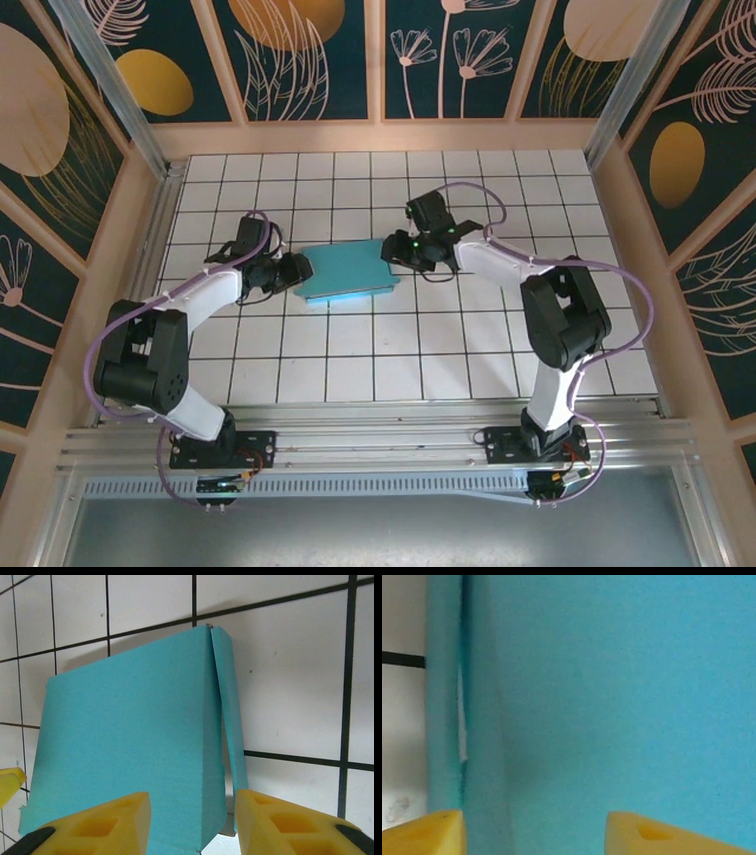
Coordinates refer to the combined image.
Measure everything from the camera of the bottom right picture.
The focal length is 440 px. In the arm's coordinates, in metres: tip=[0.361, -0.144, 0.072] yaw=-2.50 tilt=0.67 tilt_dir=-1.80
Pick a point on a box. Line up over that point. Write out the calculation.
Box: at (651, 681)
Going straight down, the gripper lands at: (483, 797)
Offset right in the picture ≈ 0.057 m
Offset up in the picture ≈ 0.029 m
Picture right, in the arm's axes = (cos(yaw), sin(yaw)) = (cos(-2.50), sin(-2.50)) = (-0.801, -0.598)
Picture up, in the arm's axes = (-sin(yaw), cos(yaw)) = (0.598, -0.801)
Move = offset right * picture right + offset up * picture up = 0.057 * (-0.801, -0.598) + 0.029 * (0.598, -0.801) = (-0.028, -0.057) m
New position = tip + move = (0.361, -0.144) + (-0.028, -0.057) = (0.333, -0.201) m
Length of the move = sqrt((-0.028)^2 + (-0.057)^2) = 0.064 m
Lined up already (within 0.02 m)? 0.064 >= 0.02, so no
